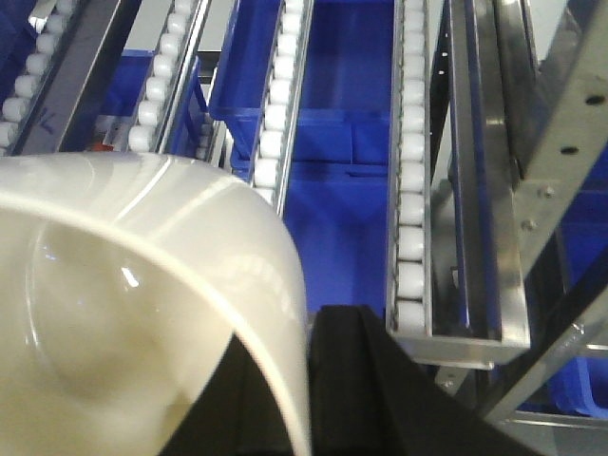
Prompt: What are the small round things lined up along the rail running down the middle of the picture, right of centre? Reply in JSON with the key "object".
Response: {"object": "rollers"}

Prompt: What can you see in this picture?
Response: There is a large smooth rounded object, metal rails with rows of small rollers, some plastic surfaces behind them, and a dark shape at the bottom edge.

Prompt: Checking: how far is the spot at column 123, row 286 from the surface at column 93, row 289 in inches? Number only.
Response: 0.3

Prompt: The surface at column 356, row 181 — depth in inches? Number only.
Response: 34.1

Prompt: For this image, is the spot at column 123, row 286 less than 9.9 inches away from the camera? Write 1 for yes and 0 for no.
Response: 1

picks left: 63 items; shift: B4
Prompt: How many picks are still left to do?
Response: There are 63 items left to pick.

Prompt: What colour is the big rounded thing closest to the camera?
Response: It is a creamy off-white.

